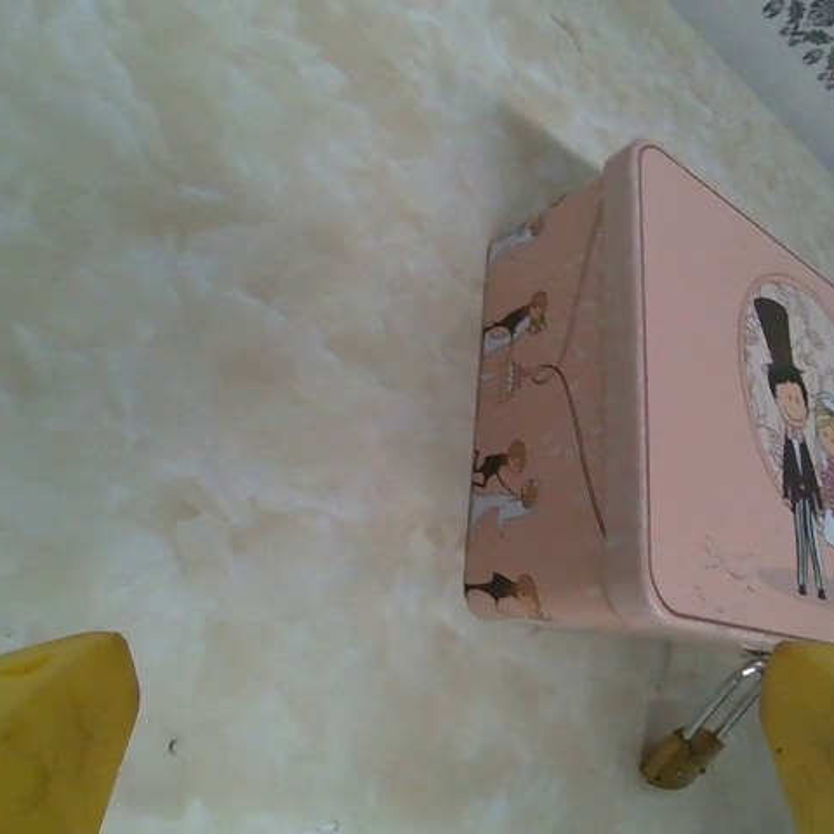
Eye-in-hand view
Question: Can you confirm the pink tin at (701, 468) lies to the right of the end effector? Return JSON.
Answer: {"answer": true}

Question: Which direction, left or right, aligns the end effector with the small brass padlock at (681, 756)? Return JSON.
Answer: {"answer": "right"}

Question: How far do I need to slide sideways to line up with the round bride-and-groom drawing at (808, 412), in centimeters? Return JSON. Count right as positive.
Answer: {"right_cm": 15.2}

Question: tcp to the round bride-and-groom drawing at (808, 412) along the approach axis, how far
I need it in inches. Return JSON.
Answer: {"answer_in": 7.6}

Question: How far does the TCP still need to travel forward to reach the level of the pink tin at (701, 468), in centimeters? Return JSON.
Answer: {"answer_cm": 12.9}

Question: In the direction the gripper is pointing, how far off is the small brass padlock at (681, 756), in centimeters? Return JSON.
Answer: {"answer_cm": 12.8}

